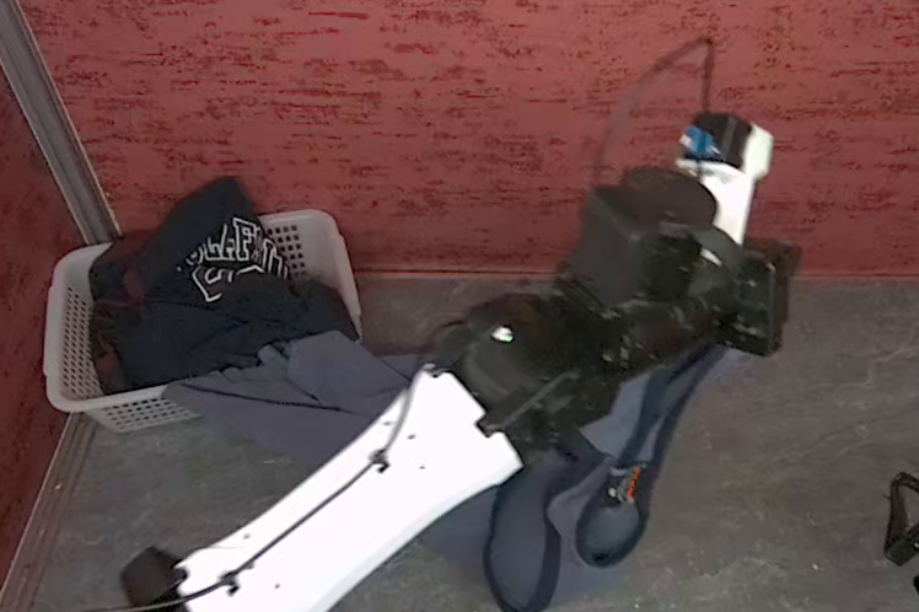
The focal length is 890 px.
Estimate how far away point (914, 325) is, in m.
1.197
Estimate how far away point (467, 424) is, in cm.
46.5
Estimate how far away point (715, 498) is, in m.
1.027
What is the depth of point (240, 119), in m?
1.066
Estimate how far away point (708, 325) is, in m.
0.549
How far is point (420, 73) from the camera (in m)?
1.023
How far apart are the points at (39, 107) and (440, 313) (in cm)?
53.5
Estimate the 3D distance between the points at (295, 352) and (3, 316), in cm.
32.0
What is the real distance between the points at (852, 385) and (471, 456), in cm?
80.9
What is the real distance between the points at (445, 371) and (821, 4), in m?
0.725
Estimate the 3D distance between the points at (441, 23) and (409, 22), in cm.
3.5
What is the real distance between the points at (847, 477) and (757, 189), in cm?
59.8
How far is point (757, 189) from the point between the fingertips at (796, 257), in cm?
10.3
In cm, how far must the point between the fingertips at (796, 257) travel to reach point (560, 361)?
26.1
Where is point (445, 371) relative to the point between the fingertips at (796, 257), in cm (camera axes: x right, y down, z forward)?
-24.2, 8.1, -15.9
